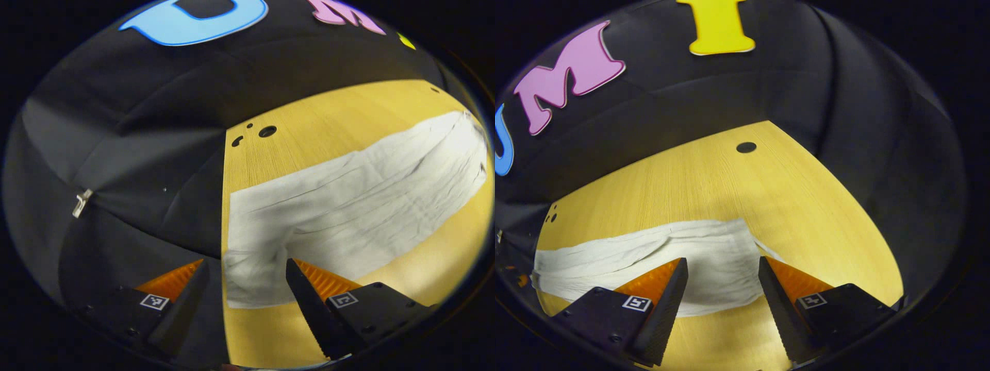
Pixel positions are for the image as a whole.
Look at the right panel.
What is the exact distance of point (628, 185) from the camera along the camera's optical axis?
364 mm

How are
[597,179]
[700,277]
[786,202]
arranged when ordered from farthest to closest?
[597,179] > [786,202] > [700,277]

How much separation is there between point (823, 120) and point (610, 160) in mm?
720

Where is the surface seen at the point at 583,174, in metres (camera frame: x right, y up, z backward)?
(-0.515, 0.050, -0.344)

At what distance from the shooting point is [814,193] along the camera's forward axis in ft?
0.970

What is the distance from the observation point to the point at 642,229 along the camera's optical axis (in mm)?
258

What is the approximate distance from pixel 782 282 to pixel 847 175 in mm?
579

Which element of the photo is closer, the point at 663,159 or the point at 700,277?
the point at 700,277

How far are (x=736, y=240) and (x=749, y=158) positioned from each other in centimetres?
23.5

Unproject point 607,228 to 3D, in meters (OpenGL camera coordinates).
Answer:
(-0.294, -0.110, -0.259)

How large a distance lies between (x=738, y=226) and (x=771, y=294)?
0.156 meters

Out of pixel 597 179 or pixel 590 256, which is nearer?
pixel 590 256

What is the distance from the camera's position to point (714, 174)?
36.2cm

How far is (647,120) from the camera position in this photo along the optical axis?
343 mm

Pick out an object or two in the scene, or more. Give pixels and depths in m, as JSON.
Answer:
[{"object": "trousers", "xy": [709, 257], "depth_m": 0.207}]

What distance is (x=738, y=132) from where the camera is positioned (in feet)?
1.599

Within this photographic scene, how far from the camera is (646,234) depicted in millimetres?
245

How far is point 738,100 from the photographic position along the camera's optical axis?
40.9 centimetres
